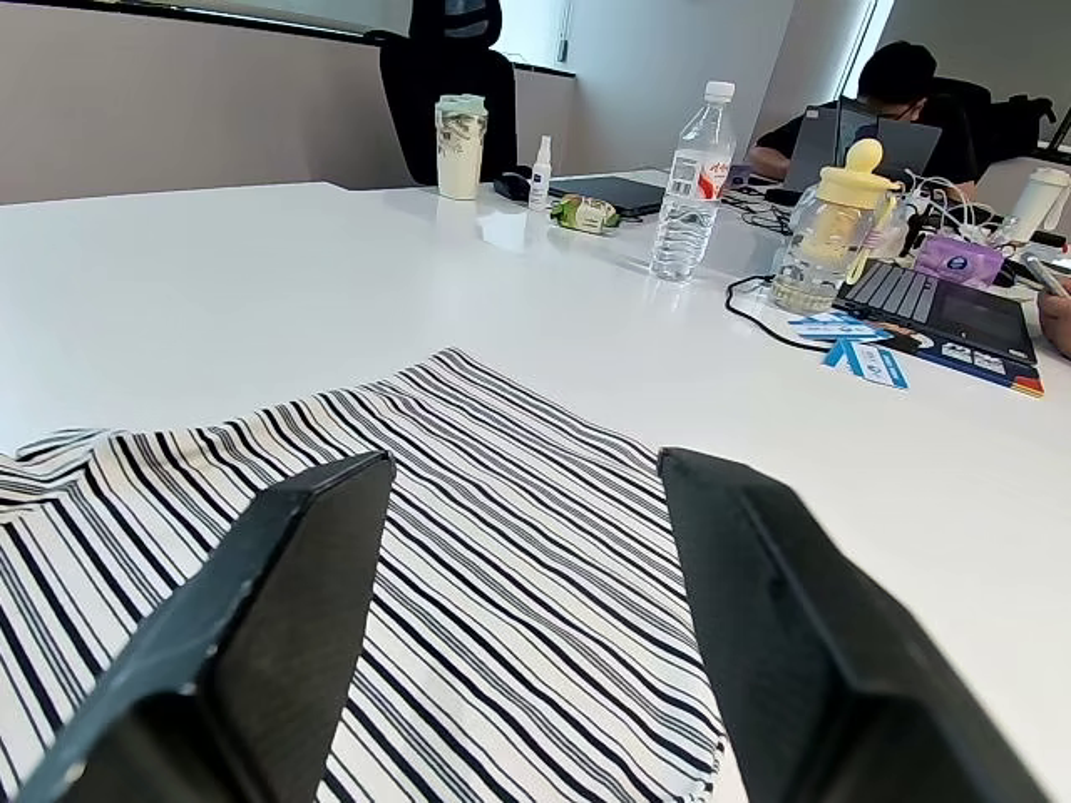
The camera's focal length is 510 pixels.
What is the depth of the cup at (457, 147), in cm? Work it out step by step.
Real size ≈ 7.9 cm
Edge pixels: (437, 147), (482, 147)
Apparent size = 482 − 437 = 45 px
Distance from the camera = focal length × real size ÷ apparent size = 510 × 7.9 ÷ 45 = 89.5 cm
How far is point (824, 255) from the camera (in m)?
0.627
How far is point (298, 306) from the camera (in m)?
0.464
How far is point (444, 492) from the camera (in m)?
0.291
